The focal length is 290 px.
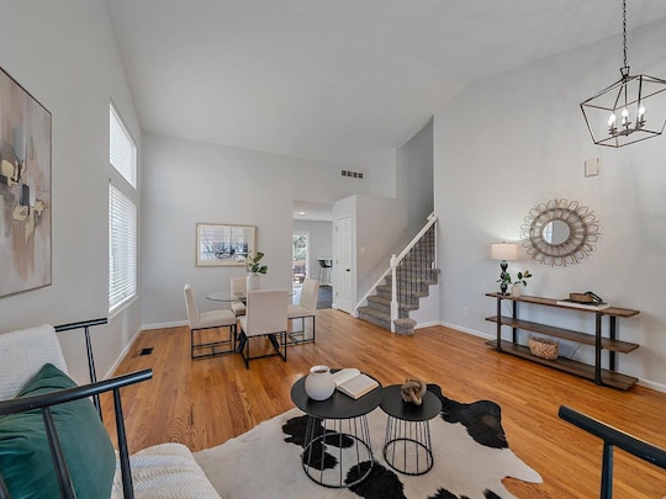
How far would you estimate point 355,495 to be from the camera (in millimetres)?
1609

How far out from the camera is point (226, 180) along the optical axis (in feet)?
18.2

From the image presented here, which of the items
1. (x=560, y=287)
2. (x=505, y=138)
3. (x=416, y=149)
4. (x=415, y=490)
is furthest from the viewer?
(x=416, y=149)

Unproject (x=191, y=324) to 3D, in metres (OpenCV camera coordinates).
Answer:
(-1.67, 0.90, 3.59)

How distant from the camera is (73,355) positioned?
2.28 m

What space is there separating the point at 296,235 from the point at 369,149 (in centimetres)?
551

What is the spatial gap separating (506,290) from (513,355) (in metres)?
0.87

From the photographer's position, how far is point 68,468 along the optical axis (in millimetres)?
844

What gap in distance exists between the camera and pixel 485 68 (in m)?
4.15

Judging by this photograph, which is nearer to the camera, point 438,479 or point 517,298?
point 438,479

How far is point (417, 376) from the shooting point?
10.1 ft

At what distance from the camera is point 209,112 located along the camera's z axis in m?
4.66

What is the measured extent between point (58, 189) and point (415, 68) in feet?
14.3

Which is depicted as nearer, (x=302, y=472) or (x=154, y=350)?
(x=302, y=472)

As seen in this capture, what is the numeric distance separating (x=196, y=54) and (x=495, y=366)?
510 centimetres

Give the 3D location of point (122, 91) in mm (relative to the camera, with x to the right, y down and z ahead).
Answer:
(-2510, -1897, 3653)

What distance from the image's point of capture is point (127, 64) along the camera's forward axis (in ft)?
12.0

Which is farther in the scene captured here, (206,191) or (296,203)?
(296,203)

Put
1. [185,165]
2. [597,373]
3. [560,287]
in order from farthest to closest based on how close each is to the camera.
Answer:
[185,165], [560,287], [597,373]

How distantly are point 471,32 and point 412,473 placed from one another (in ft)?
14.7

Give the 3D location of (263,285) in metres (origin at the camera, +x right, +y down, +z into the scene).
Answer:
(-1.35, 0.71, 5.84)

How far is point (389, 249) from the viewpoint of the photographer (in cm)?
647

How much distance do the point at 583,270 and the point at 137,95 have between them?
20.3ft
